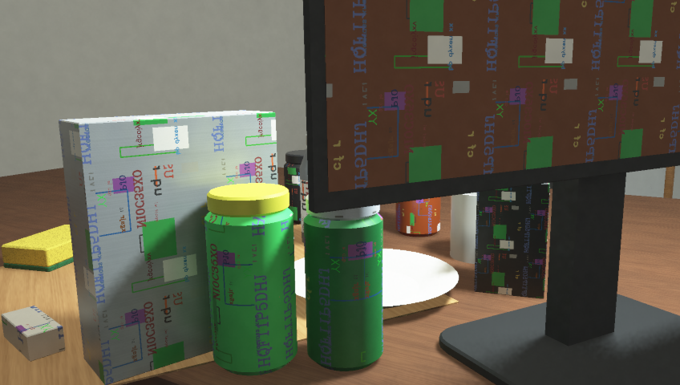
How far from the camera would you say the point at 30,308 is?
1.761 feet

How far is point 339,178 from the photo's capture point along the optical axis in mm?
340

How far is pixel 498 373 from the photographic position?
0.433 meters

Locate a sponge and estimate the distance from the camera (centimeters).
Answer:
[40, 250], 70.8 centimeters

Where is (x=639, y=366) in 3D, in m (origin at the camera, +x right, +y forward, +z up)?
(0.225, 0.441, -0.131)

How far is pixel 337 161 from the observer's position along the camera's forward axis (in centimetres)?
33.8

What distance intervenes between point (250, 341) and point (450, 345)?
0.164m

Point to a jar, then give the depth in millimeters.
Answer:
(251,277), 432 millimeters

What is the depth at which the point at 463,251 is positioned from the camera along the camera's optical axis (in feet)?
2.378

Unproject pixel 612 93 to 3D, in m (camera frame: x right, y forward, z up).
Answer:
(0.203, 0.436, 0.074)

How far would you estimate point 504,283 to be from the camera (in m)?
0.613

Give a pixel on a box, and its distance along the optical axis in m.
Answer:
(33, 333), 0.483 m

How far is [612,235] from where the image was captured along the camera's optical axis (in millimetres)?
478

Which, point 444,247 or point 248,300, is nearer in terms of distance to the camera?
point 248,300

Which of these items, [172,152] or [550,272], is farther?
[550,272]

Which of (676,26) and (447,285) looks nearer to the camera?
(676,26)

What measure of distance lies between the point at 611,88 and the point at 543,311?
219 millimetres

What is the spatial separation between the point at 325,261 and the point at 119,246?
0.153 metres

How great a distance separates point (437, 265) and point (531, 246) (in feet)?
0.361

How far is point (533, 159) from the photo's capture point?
41.0 centimetres
